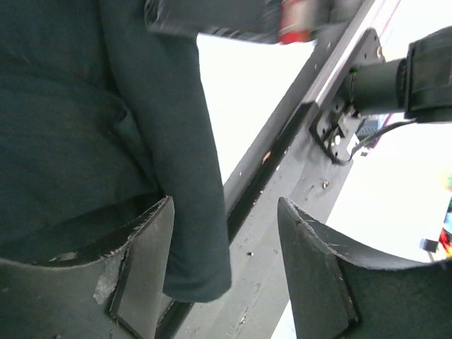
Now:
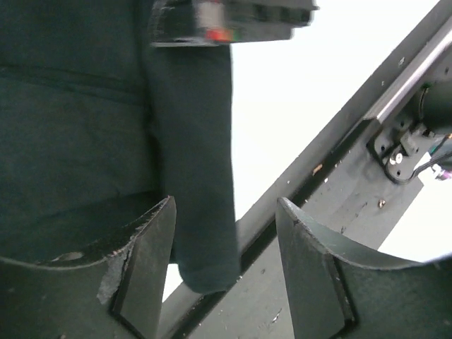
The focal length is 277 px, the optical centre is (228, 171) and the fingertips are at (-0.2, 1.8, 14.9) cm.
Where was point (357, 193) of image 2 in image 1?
[304, 178]
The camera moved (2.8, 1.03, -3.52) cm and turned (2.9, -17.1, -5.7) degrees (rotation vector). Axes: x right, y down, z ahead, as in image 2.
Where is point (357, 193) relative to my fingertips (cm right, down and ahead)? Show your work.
Same point in image 1: (304, 178)
Lens distortion: small
With the camera's turn undone = (304, 178) rotated by (-2.9, 17.1, 5.7) degrees = (402, 207)
Shift in x = 402 − 357 = 45 px
Pixels from centre = 402 − 228 = 174 px
Depth = (focal length × move right − pixels from centre × move ahead) ÷ shift = (277 × 2.8 − 174 × (-3.52)) ÷ 45 = (775.6 − (-612.48)) ÷ 45 = 1388.08 ÷ 45 = 30.8 cm
Right of the camera = (x − centre x) × depth ÷ focal length = (357 − 228) × 30.8 ÷ 277 = 14.3 cm
Down from the camera = (y − centre y) × depth ÷ focal length = (193 − 171) × 30.8 ÷ 277 = 2.4 cm
Offset = (right, down, depth) − fingertips = (14.3, 2.4, 30.8) − (-0.2, 1.8, 14.9) = (14.5, 0.6, 15.9) cm
Between the fingers? no
